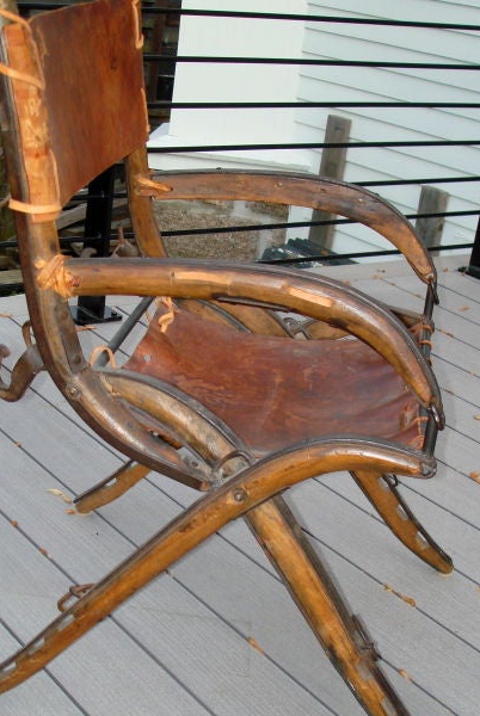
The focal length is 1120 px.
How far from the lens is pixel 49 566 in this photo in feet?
6.28

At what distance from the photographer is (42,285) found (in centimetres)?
135

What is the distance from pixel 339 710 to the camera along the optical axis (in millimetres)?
1694

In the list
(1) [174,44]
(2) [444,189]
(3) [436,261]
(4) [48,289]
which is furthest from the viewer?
(1) [174,44]

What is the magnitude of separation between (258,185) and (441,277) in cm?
184

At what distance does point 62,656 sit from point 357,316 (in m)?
0.75

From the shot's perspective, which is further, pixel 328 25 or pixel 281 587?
pixel 328 25

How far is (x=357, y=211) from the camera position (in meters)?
1.82

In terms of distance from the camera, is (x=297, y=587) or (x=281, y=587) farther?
(x=281, y=587)

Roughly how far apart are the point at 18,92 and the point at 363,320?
1.59 feet

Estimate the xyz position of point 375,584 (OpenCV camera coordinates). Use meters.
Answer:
(0.24, 0.41, 2.01)

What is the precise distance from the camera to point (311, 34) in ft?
19.7

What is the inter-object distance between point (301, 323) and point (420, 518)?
537mm

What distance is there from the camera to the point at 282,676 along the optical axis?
1.75 m

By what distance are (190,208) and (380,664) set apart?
460cm

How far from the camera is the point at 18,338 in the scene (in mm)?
2699

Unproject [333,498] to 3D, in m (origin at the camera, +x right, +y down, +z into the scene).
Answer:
(0.19, 0.28, 2.27)

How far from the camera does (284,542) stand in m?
1.46

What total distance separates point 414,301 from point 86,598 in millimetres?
2037

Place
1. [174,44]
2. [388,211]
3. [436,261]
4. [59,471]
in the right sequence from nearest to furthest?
[388,211] → [59,471] → [436,261] → [174,44]

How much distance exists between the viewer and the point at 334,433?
1535 millimetres

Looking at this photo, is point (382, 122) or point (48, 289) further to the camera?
point (382, 122)

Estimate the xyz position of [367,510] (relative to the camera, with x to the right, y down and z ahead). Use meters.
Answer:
(0.25, 0.30, 2.24)
